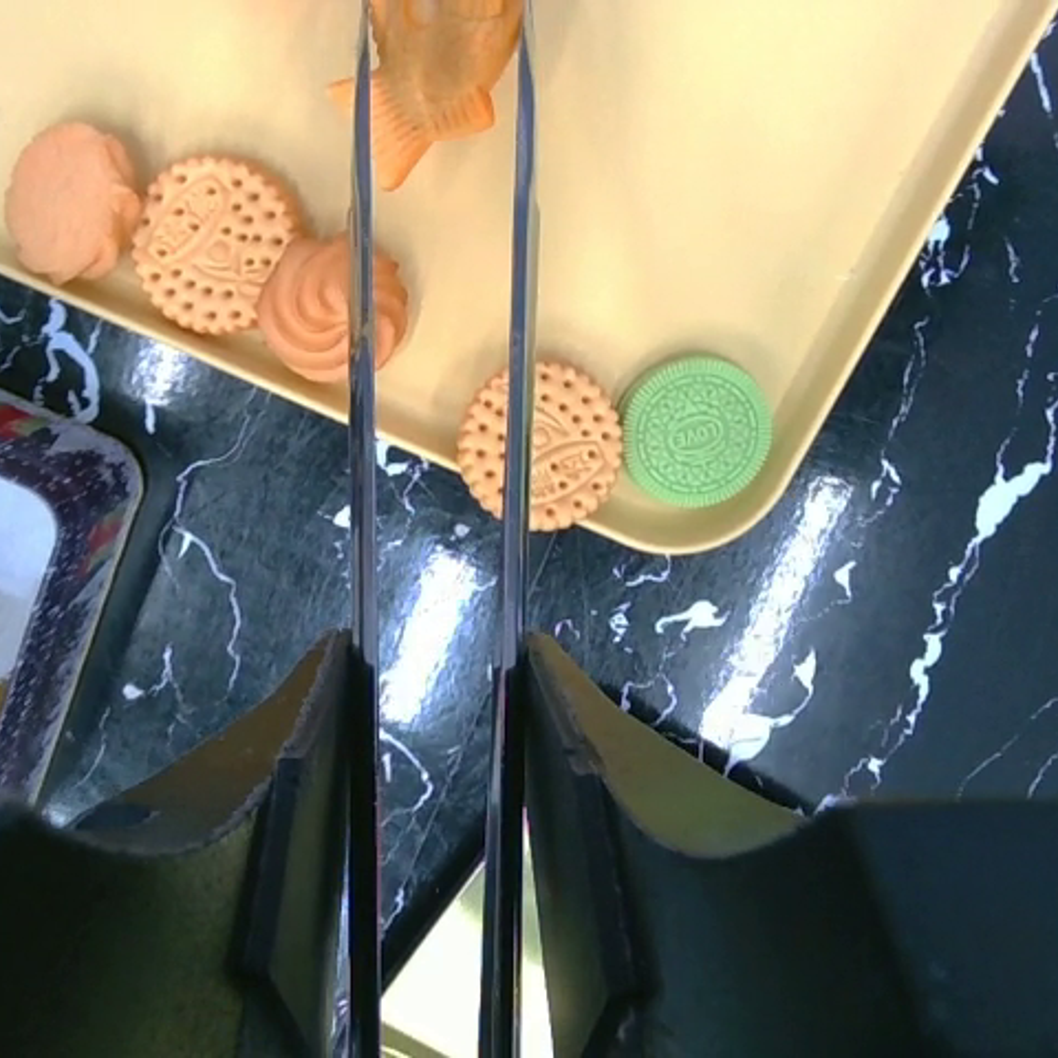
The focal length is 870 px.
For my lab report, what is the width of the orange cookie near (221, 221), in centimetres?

Close to 3.6 cm.

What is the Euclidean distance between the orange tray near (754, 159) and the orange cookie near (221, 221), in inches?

I'd say 5.8 in.

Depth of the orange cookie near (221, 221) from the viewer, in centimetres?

That's 23.3 cm.

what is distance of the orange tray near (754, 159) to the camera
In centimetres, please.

Maybe 23.7 cm.

